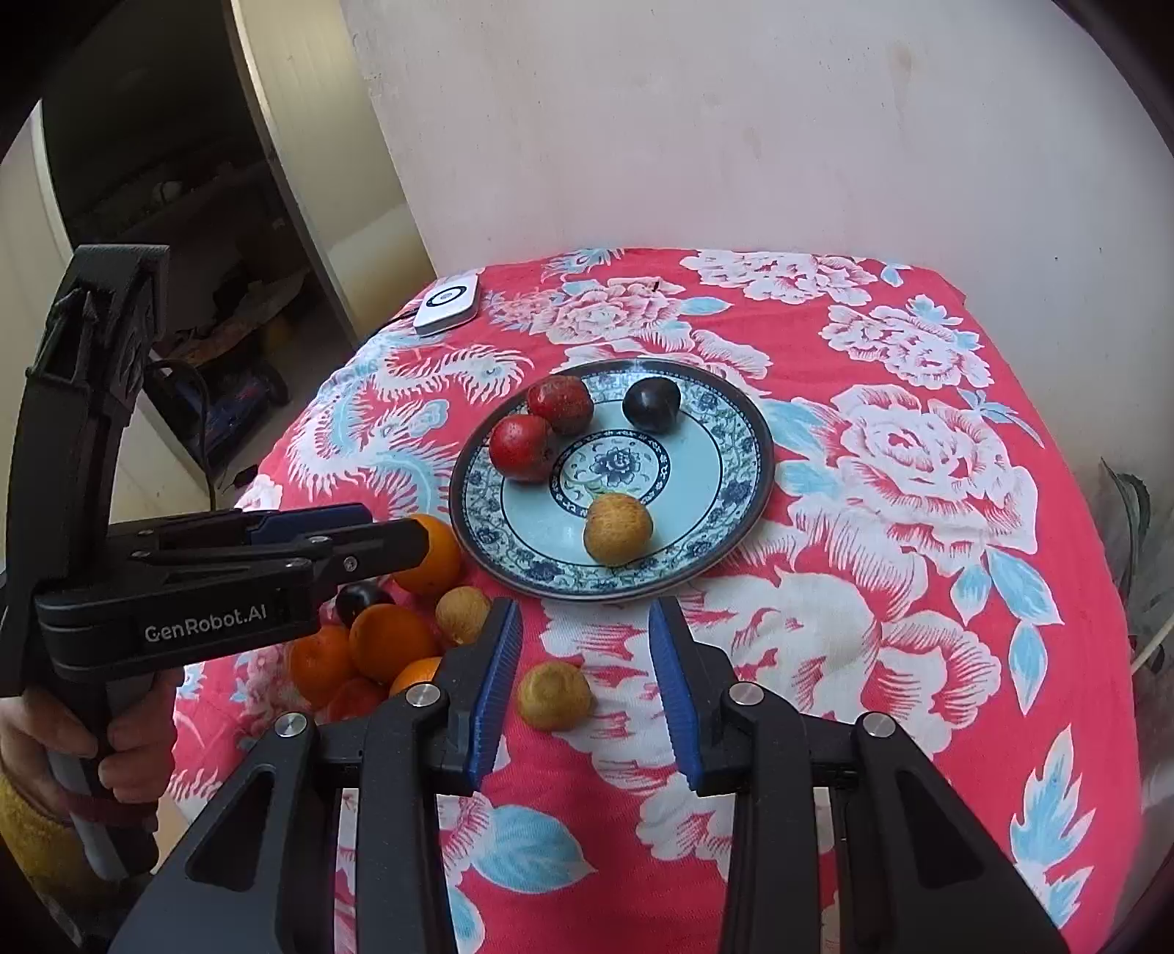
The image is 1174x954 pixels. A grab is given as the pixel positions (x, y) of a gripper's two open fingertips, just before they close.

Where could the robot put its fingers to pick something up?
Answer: [[507, 749], [608, 656]]

